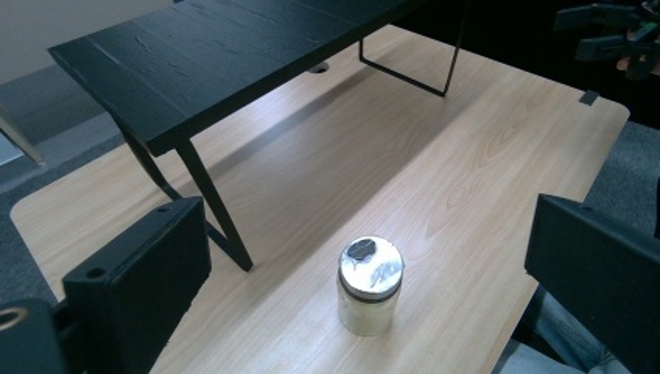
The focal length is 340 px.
Estimate the distance between the camera and the point at x=304, y=67. Use a full sentence.
Answer:
The distance from the camera to the point at x=304, y=67 is 270 mm.
Along the viewing direction, how far away is the jar at x=371, y=285? Use a full sentence.
Answer:
From the lens, the jar at x=371, y=285 is about 257 mm away.
How far is the jar at x=371, y=285 to the point at x=21, y=41? Use a full sentence.
Answer:
The direct distance between the jar at x=371, y=285 and the point at x=21, y=41 works out to 1534 mm.
